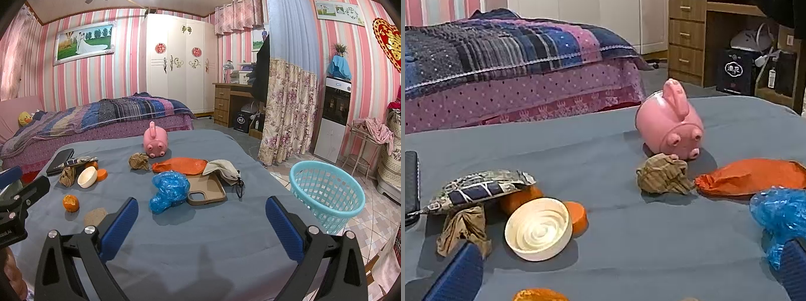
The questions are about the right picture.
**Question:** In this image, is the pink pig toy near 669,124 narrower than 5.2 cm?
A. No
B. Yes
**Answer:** A

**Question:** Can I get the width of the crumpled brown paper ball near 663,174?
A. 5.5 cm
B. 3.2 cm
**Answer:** A

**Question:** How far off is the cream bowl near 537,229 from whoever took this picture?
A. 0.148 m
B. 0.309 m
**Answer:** B

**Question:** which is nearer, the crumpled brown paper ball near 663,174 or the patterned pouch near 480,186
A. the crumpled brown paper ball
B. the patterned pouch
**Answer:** B

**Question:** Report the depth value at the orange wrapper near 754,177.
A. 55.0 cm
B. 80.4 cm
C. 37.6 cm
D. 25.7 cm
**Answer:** C

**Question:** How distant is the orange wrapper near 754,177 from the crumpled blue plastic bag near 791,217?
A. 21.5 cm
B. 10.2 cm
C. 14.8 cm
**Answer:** B

